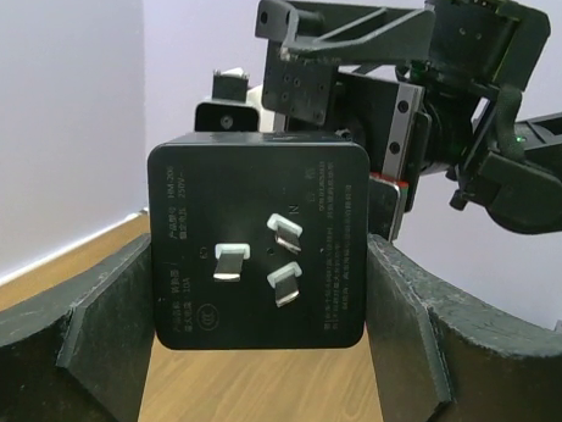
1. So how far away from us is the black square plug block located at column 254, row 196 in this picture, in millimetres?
123 mm
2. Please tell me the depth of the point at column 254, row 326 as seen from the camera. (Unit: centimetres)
12.8 cm
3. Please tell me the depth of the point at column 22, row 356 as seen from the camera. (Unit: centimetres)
6.9 cm
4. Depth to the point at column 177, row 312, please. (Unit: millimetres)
129 mm
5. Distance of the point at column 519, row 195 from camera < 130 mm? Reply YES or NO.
NO
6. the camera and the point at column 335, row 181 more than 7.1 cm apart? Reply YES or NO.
YES
